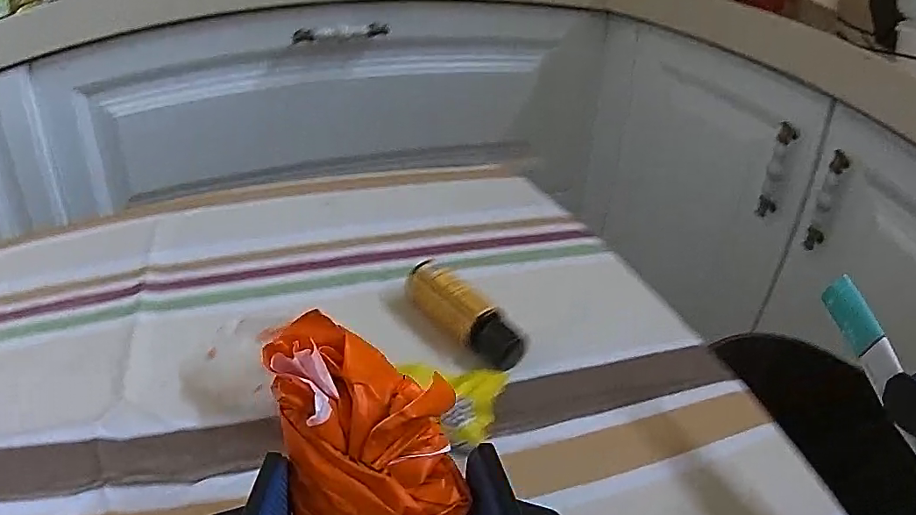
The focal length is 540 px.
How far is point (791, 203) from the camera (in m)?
0.463
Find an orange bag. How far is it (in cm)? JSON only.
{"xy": [378, 482], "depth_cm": 10.5}
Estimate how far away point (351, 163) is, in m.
0.722
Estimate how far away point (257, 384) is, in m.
0.240
